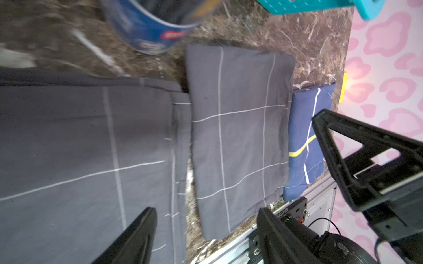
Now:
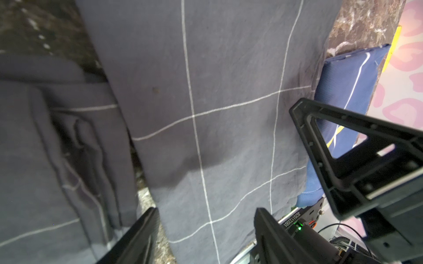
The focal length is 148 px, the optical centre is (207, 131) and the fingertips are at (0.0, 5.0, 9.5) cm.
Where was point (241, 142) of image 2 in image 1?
[243, 135]
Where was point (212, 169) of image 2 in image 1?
[227, 149]
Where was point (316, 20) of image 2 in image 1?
[283, 69]
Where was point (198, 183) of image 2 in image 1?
[218, 157]
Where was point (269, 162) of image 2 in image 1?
[261, 153]
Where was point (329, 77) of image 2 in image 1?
[295, 101]
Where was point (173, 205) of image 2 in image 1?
[204, 168]
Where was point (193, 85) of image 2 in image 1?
[221, 98]
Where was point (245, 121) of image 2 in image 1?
[246, 121]
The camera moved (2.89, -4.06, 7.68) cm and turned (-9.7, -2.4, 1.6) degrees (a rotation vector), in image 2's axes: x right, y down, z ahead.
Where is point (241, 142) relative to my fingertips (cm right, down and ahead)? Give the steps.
Same point in image 1: (243, 135)
Lens distortion: small
Corrected for the turn = (243, 135) rotated by (9.7, 2.4, -1.6) degrees = (250, 109)
Parallax in y = 109 - 142 = -33 px
Pixels from centre = 109 - 131 = -22 px
Depth = (focal length × move down - pixels from centre × move ahead) / parallax = (148 × (-4.06) - (-22) × 7.68) / (-33) = (-600.88 - (-168.96)) / (-33) = -431.92 / (-33) = 13.1 cm
Right of the camera = (x - centre x) × depth / focal length = (241 - 207) × 13.1 / 148 = 3.0 cm
Down from the camera = (y - centre y) × depth / focal length = (142 - 131) × 13.1 / 148 = 1.0 cm
From the fingertips = (right, down, depth) - fingertips = (3.0, 1.0, 13.1) - (0.0, 5.0, 9.5) = (3.0, -4.0, 3.6) cm
Would closing now pinch that exact spot? no
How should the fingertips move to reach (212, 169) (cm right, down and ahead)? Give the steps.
Same point in image 1: (227, 149)
Lens distortion: small
Corrected for the turn = (227, 149) rotated by (9.7, 2.4, -1.6) degrees = (233, 123)
Parallax in y = 123 - 169 = -46 px
Pixels from centre = 123 - 131 = -8 px
Depth = (focal length × move down - pixels from centre × move ahead) / parallax = (148 × (-4.06) - (-8) × 7.68) / (-46) = (-600.88 - (-61.44)) / (-46) = -539.44 / (-46) = 11.7 cm
Right of the camera ≈ 0.4 cm
Down from the camera ≈ 2.8 cm
From the fingertips = (right, down, depth) - fingertips = (0.4, 2.8, 11.7) - (0.0, 5.0, 9.5) = (0.4, -2.2, 2.2) cm
Would closing now pinch that exact spot? no
